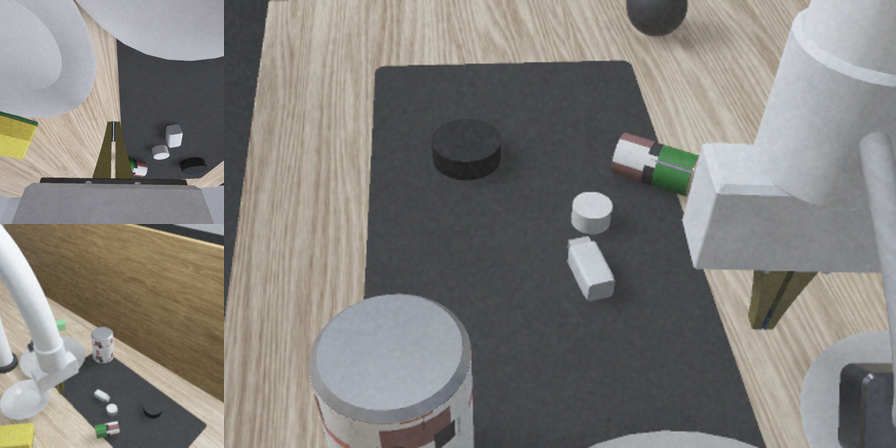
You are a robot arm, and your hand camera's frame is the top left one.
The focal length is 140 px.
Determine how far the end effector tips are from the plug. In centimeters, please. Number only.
10.4
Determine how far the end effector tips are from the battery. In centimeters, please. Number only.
17.0
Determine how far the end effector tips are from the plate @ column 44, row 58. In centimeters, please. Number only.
9.3
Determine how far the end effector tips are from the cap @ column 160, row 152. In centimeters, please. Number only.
14.3
